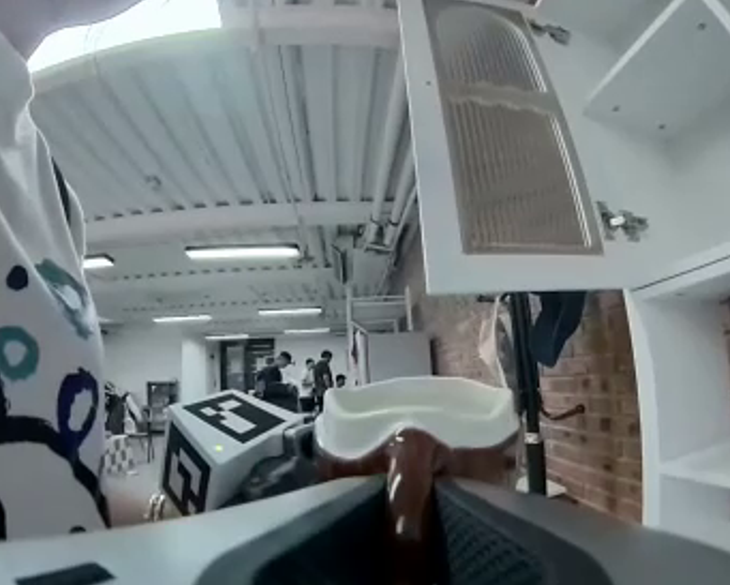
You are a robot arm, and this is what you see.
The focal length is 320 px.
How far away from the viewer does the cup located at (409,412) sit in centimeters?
11
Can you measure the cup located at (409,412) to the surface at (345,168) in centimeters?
297
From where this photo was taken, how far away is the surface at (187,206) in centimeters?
329
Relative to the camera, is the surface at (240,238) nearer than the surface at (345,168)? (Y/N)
N.
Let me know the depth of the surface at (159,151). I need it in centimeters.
240
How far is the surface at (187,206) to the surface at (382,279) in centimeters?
244
